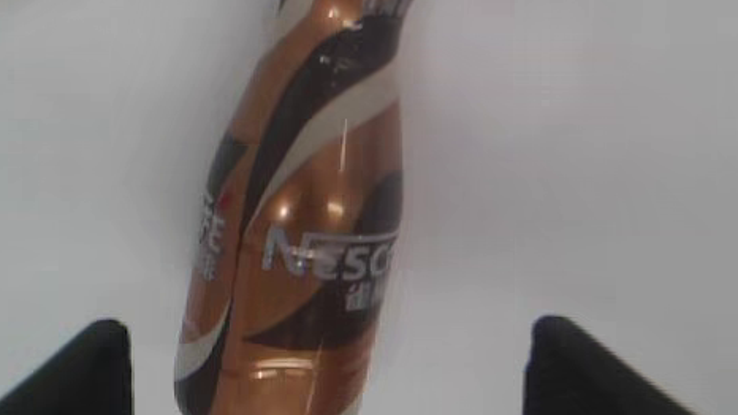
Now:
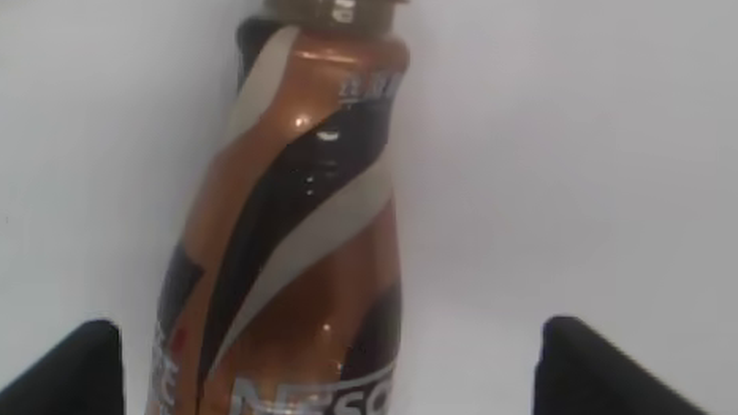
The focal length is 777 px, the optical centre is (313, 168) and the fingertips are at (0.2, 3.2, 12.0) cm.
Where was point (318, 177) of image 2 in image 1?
[340, 73]
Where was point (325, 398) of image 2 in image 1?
[339, 247]
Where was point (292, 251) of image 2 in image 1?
[318, 127]
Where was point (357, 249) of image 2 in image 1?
[369, 132]
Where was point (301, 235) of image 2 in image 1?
[326, 116]
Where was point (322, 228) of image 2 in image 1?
[342, 112]
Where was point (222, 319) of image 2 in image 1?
[261, 181]
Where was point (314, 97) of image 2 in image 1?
[341, 6]
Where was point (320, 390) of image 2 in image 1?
[336, 240]
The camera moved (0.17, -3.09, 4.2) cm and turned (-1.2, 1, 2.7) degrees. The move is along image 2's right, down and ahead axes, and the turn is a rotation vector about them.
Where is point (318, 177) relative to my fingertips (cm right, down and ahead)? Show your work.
Match in image 1: (340, 73)
Lens distortion: small
Corrected for the turn = (340, 73) rotated by (1.2, -1, -2.7) degrees = (322, 56)
Disparity in y = 56 - 177 = -121 px
Pixels from centre = 56 - 168 = -112 px
Depth = (focal length · move down - pixels from centre · move ahead) / disparity = (777 · (-3.09) - (-112) · 4.2) / (-121) = (-2400.93 - (-470.4)) / (-121) = -1930.53 / (-121) = 16.0 cm
Right of the camera = (x - centre x) · depth / focal length = (318 - 313) · 16.0 / 777 = 0.1 cm
Down from the camera = (y - centre y) · depth / focal length = (177 - 168) · 16.0 / 777 = 0.2 cm
From the fingertips = (right, down, depth) - fingertips = (0.1, 0.2, 16.0) - (0.2, 3.2, 12.0) = (-0.1, -3.0, 4.0) cm
Is that point where the fingertips would close? no
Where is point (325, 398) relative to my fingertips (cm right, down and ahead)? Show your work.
Match in image 1: (339, 247)
Lens distortion: small
Corrected for the turn = (339, 247) rotated by (1.2, -1, -2.7) degrees = (329, 230)
Disparity in y = 230 - 398 = -168 px
Pixels from centre = 230 - 168 = 62 px
Depth = (focal length · move down - pixels from centre · move ahead) / disparity = (777 · (-3.09) - 62 · 4.2) / (-168) = (-2400.93 - 260.4) / (-168) = -2661.33 / (-168) = 15.8 cm
Right of the camera = (x - centre x) · depth / focal length = (325 - 313) · 15.8 / 777 = 0.2 cm
Down from the camera = (y - centre y) · depth / focal length = (398 - 168) · 15.8 / 777 = 4.7 cm
From the fingertips = (right, down, depth) - fingertips = (0.2, 4.7, 15.8) - (0.2, 3.2, 12.0) = (0.0, 1.5, 3.8) cm
Is that point where the fingertips would close? no
